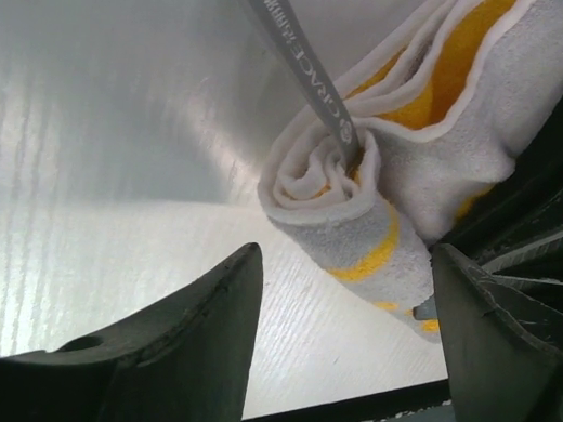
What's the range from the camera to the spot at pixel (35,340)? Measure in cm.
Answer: 16.9
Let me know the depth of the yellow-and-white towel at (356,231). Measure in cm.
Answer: 13.9
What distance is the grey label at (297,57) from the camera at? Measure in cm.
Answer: 12.1
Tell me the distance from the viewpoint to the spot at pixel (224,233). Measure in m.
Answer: 0.172
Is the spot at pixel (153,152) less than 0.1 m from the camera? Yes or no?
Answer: no
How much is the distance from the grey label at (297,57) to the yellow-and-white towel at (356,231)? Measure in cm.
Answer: 5.3
